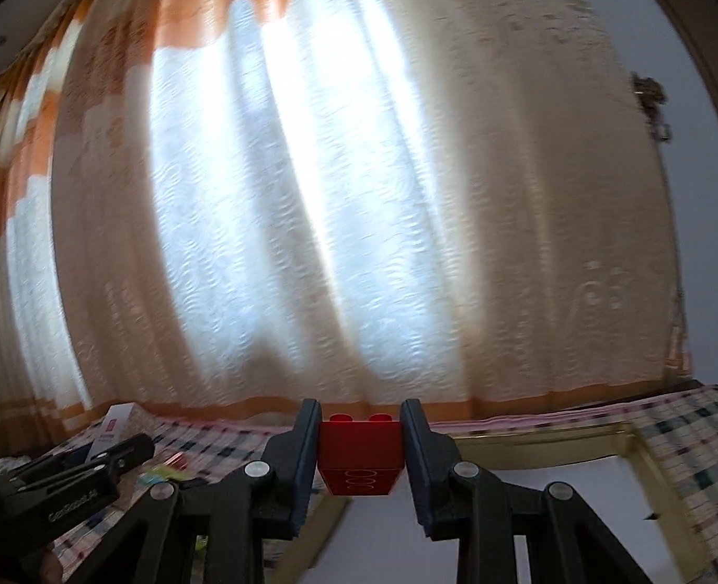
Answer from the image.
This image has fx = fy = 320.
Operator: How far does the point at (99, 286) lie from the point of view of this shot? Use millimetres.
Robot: Depth: 515 mm.
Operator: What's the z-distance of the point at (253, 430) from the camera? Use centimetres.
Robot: About 44.5 cm.
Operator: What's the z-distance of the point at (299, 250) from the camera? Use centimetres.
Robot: Around 38.9 cm.
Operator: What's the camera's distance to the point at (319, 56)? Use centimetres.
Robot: Approximately 35.2 cm.
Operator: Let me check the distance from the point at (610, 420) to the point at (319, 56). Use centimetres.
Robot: ~60.4 cm
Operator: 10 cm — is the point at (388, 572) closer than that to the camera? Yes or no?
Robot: no
